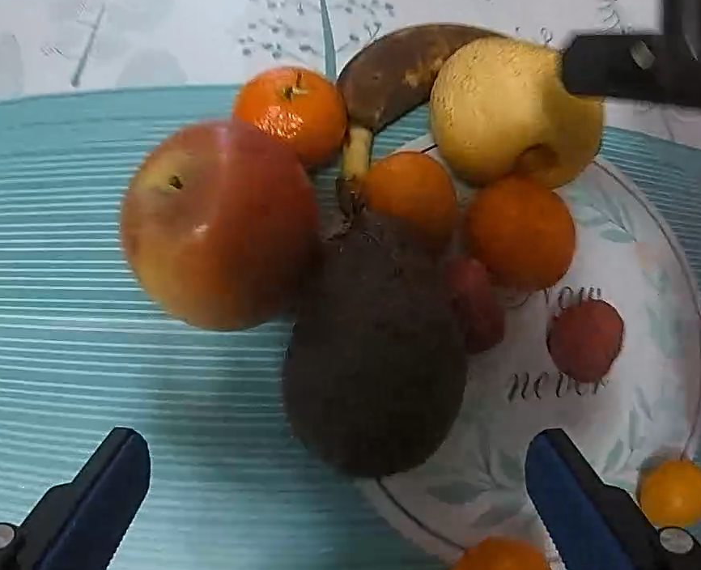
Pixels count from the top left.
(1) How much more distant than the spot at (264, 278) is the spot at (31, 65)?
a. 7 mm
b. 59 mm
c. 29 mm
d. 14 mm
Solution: b
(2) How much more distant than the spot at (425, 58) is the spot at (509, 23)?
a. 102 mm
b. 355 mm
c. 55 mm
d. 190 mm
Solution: c
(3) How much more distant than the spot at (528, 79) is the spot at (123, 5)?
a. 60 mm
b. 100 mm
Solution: a
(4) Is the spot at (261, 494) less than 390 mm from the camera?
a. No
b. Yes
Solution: b
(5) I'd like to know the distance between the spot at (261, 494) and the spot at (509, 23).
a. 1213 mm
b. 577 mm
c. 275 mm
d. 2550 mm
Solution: c
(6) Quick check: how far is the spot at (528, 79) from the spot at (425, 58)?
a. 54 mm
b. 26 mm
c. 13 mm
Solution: a
